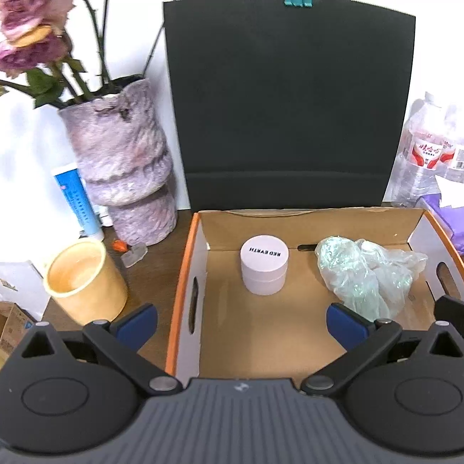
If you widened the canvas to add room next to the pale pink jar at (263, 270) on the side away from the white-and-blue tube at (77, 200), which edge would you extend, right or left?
Right.
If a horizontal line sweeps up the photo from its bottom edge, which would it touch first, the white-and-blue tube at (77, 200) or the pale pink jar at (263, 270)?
The pale pink jar.
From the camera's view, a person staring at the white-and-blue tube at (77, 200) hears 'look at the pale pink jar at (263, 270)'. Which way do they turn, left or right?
Right.
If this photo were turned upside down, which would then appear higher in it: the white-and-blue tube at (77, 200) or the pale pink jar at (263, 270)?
The pale pink jar.
